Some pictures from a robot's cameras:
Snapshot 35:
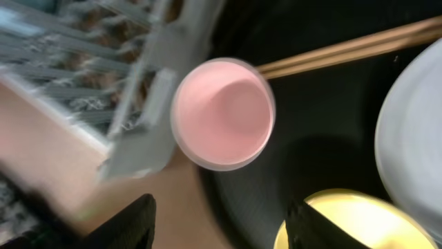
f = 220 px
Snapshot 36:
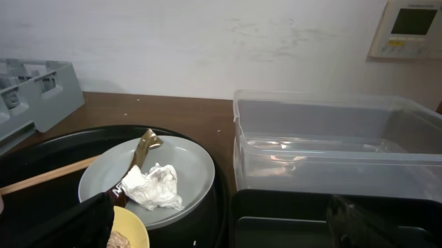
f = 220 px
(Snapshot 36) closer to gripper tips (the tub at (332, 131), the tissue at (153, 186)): the tissue
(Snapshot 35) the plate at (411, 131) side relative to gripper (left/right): right
